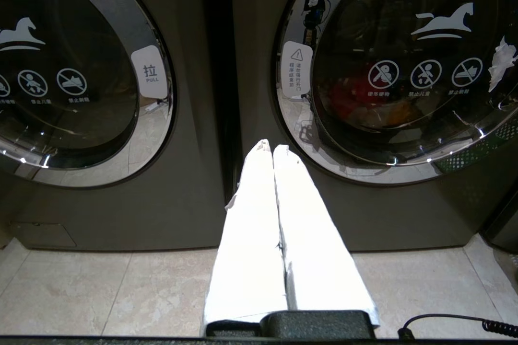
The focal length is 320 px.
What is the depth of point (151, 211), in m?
0.873
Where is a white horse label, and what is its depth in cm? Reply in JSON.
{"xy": [18, 35], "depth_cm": 56.8}
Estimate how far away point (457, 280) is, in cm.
86.5
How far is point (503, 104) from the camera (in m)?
0.616
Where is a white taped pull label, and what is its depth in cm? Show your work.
Pixel: (297, 53)
Opposite edges: (294, 96), (297, 43)
Size in pixels = sqrt((297 - 294)**2 + (96 - 43)**2) = 53 px
Real size ~ 9.7 cm
Distance = focal length * real size / size in pixels = 320 * 9.7 / 53 = 58.6 cm
